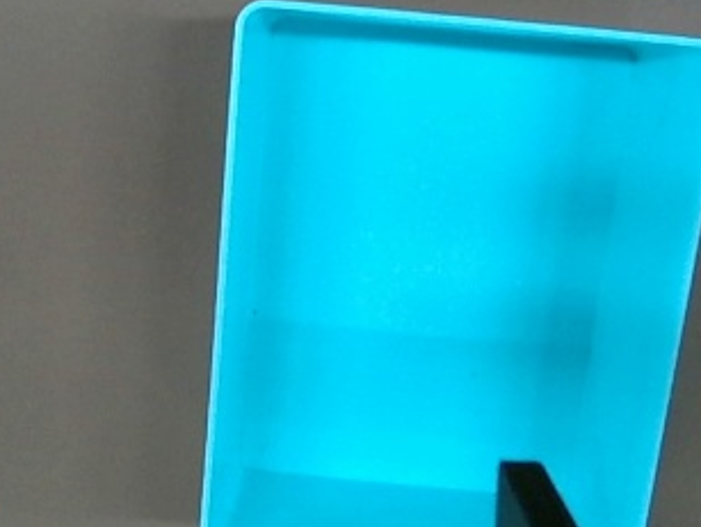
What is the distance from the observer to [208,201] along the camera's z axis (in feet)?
1.782

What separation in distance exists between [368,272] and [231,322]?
0.100 metres

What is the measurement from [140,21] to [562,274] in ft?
0.987

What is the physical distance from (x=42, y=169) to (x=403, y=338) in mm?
249

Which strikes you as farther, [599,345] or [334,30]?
[599,345]

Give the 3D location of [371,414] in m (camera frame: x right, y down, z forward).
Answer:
(0.012, 0.095, 0.585)

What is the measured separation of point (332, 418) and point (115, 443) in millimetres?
144

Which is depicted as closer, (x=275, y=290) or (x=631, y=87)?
(x=631, y=87)

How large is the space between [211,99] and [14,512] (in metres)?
0.313

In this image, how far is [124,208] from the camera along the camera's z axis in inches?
21.39

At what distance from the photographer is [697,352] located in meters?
0.578

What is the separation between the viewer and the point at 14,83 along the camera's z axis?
0.518m

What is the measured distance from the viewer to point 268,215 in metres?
0.544

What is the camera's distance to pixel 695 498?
60.8cm

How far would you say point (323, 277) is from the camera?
557 mm

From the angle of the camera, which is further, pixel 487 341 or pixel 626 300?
pixel 487 341

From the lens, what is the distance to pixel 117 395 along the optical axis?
0.581 metres

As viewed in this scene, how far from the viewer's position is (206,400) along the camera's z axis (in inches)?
22.97

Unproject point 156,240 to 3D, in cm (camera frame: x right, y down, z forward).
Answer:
(-12.1, -1.5, 55.0)

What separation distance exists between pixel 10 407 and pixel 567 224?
0.377m

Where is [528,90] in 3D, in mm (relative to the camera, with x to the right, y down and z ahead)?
(106, -104, 524)
